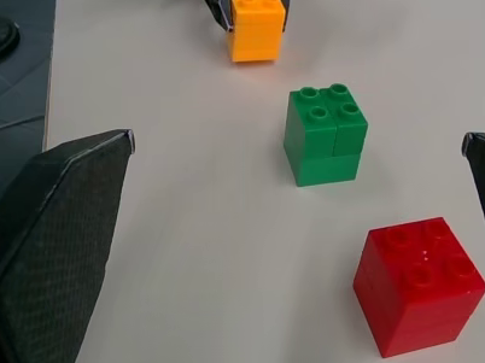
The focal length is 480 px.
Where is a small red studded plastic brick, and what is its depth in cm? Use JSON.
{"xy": [419, 287], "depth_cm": 15.8}
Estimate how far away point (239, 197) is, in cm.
23.3
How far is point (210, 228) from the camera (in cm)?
21.7
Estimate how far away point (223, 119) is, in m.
0.277
